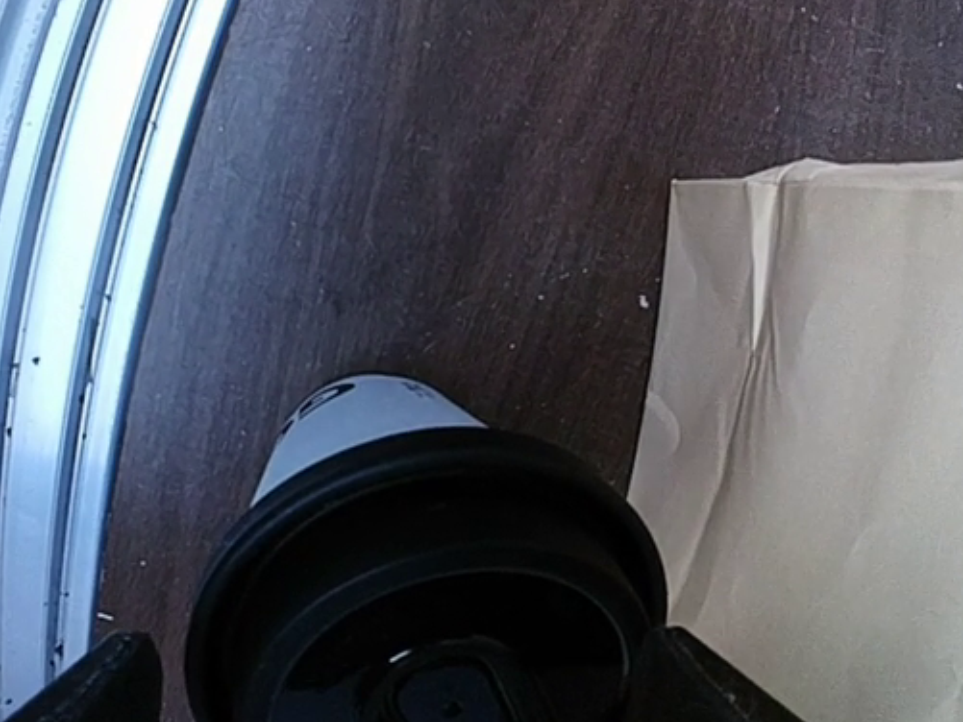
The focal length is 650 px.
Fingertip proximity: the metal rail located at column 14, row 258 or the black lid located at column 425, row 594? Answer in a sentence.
Weighing the metal rail located at column 14, row 258 against the black lid located at column 425, row 594, the one closer to the hand is the black lid.

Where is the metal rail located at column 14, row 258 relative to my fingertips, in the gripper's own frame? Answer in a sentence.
In the gripper's own frame, the offset from the fingertips to the metal rail located at column 14, row 258 is 4.9 inches to the left, 1.3 inches up and 4.8 inches forward.

